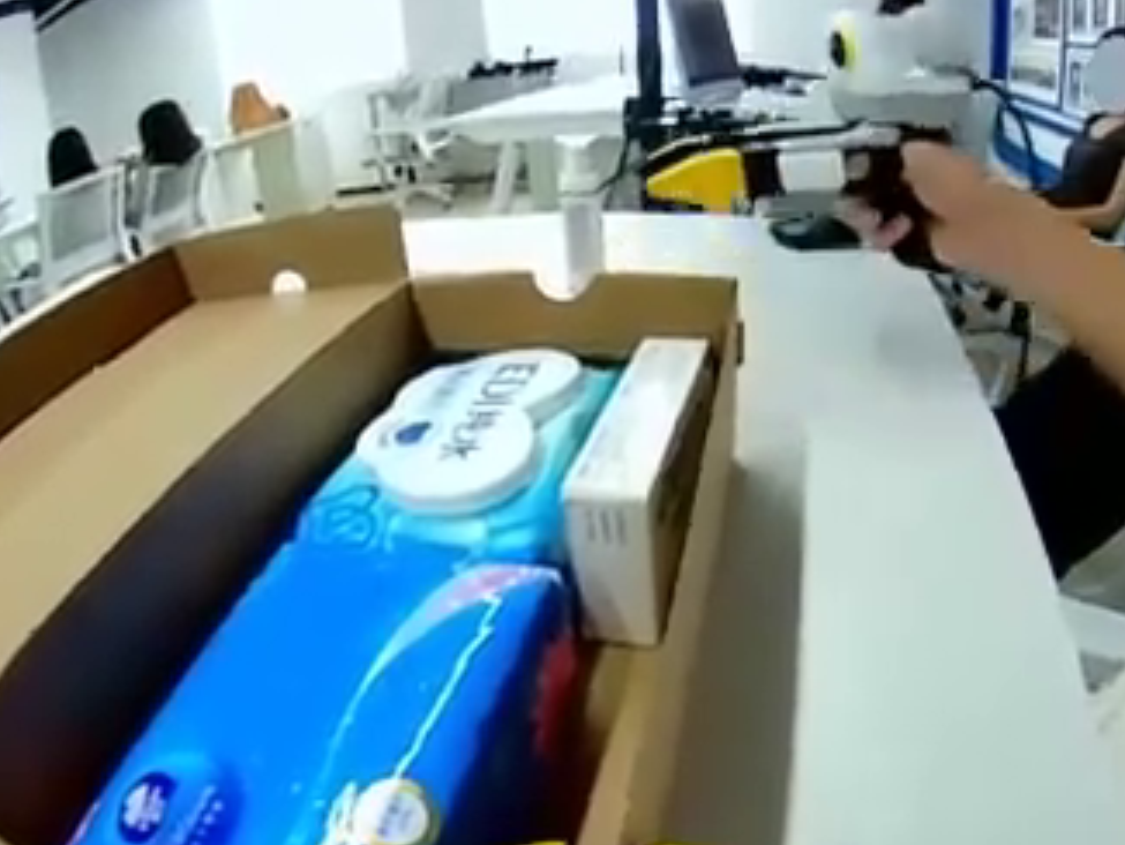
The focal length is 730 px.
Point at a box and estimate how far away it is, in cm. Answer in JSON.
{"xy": [631, 479], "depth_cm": 22.4}
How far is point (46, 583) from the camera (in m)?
0.17
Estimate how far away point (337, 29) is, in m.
3.83
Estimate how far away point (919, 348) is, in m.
0.45
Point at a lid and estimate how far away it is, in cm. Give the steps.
Pixel: (462, 462)
Edge pixels: (376, 470), (538, 452)
Size in the image = √((538 - 376)² + (470 - 452)²) = 163 px
True size ≈ 5.8 cm
Distance from the camera = focal length · true size / size in the image = 730 · 5.8 / 163 = 26.0 cm
